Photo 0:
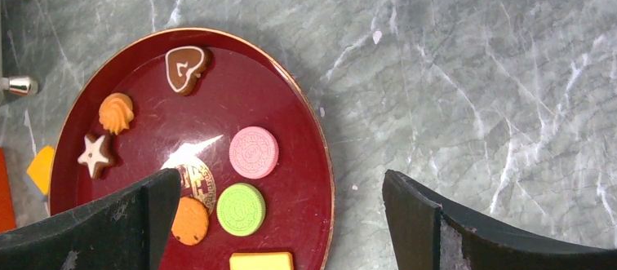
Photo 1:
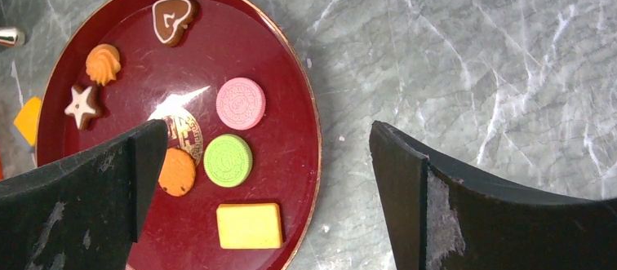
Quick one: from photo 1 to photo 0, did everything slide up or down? down
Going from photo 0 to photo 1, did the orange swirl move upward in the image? yes
